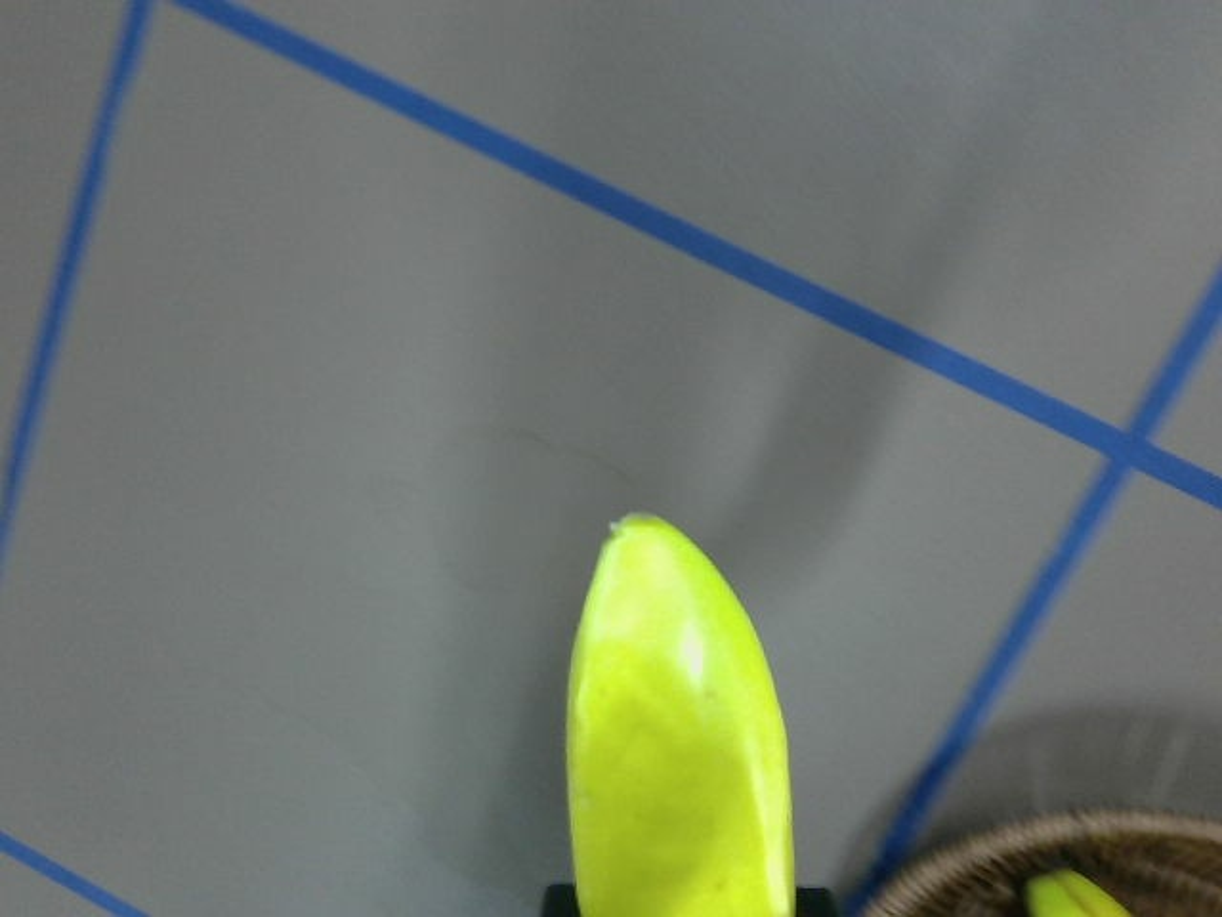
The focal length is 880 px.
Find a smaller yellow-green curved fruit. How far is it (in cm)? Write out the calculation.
Pixel: (680, 816)
Edges: (570, 721), (780, 713)
Span in pixels = √((780 - 570)² + (721 - 713)²) = 210 px
True span ≈ 3.6 cm
Depth = focal length · true span / span in pixels = 880 · 3.6 / 210 = 15.1 cm
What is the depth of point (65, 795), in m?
0.423
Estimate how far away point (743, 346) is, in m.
0.330
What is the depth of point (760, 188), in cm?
31.8
